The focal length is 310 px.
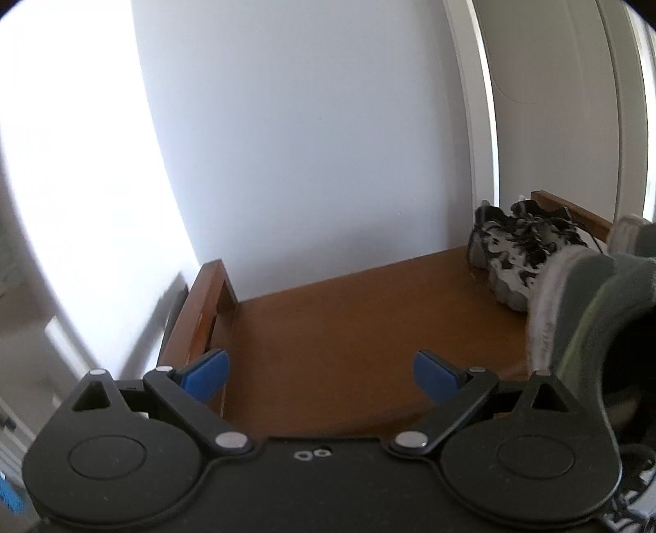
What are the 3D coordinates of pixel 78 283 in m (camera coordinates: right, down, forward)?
(-0.245, 0.002, 0.232)

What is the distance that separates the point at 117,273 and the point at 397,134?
20.22 inches

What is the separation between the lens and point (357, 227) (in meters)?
0.590

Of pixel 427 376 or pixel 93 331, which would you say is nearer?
pixel 427 376

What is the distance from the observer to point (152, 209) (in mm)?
415

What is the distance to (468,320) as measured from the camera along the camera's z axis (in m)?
0.368

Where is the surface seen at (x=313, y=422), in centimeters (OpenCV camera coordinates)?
(-1.1, 14.6, 29.0)

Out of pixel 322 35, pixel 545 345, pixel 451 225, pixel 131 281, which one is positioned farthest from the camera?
pixel 451 225

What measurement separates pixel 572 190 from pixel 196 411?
1.330 m

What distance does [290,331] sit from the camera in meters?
0.427

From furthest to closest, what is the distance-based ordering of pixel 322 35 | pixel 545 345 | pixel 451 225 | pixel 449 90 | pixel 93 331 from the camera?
pixel 451 225, pixel 449 90, pixel 322 35, pixel 93 331, pixel 545 345

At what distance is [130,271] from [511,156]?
1.294 meters

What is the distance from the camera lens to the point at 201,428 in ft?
0.208

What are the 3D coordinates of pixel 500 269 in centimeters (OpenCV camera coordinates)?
(24.8, -1.5, 37.8)

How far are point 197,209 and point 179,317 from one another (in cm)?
26.3

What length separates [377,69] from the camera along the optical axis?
451 millimetres

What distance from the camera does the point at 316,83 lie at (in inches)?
17.82

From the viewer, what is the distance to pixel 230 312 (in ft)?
1.622

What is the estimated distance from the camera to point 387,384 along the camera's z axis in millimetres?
314

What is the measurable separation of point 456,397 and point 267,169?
512 mm

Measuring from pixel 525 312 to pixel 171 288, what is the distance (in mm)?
524

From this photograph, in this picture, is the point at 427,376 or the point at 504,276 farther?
the point at 504,276

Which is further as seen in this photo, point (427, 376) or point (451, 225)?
point (451, 225)
